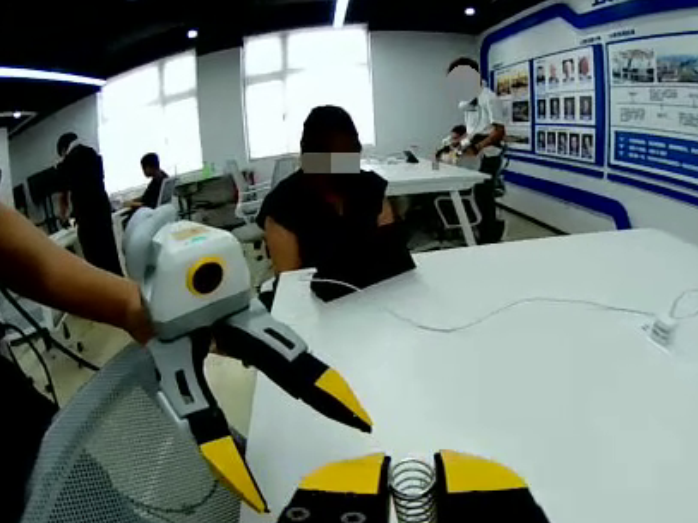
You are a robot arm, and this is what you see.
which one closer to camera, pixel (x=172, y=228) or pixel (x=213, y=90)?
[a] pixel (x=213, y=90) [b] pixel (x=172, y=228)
[b] pixel (x=172, y=228)
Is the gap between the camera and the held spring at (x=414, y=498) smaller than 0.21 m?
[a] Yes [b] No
[a] Yes
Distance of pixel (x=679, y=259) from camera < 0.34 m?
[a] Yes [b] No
[b] No
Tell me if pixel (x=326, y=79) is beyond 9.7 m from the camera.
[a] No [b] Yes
[a] No
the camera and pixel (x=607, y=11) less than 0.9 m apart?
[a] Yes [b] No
[b] No
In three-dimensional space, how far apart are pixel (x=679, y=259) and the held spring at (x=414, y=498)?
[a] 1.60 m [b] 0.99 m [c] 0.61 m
[b] 0.99 m
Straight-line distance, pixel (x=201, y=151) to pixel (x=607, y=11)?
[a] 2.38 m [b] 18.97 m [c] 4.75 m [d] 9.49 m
[c] 4.75 m
